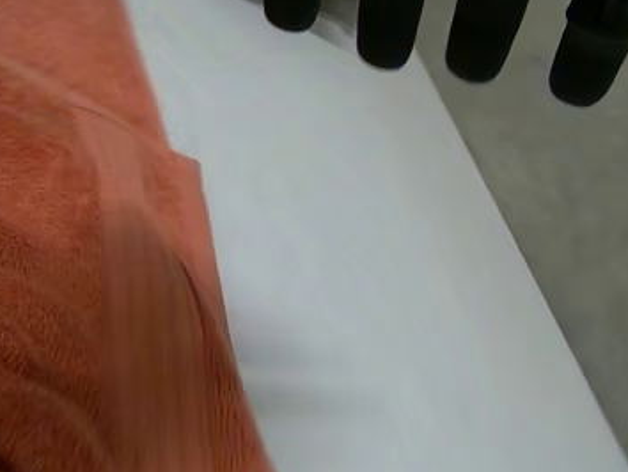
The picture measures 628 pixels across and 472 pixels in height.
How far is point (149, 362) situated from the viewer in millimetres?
236

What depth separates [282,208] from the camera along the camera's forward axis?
381 mm

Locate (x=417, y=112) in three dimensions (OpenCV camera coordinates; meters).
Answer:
(0.096, -0.114, 0.674)

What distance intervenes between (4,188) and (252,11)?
30.7cm

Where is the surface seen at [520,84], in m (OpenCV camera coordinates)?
(0.202, -0.148, 0.719)

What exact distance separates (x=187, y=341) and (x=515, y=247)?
48.8cm

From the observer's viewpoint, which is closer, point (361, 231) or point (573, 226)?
point (361, 231)

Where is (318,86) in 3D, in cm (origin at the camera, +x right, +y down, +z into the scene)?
(0.2, -10.7, 51.7)

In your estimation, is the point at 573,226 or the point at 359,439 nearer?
the point at 359,439

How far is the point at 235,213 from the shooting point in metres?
0.345

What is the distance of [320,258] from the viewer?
38.0 cm

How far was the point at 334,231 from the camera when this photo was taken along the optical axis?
41.0 cm

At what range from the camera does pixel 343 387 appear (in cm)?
32.8

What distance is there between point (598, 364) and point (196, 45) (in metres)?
0.436

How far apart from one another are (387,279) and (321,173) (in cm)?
7.7

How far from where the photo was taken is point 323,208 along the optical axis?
41.6 centimetres

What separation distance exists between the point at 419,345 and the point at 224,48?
0.215 m

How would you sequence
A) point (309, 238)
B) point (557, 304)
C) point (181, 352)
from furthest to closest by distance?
point (557, 304) > point (309, 238) > point (181, 352)

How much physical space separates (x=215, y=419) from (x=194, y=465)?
0.022m

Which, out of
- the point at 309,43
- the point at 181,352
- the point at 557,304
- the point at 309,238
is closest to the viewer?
the point at 181,352

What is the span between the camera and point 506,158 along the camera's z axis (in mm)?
712

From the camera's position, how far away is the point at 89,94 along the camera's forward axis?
0.982 feet
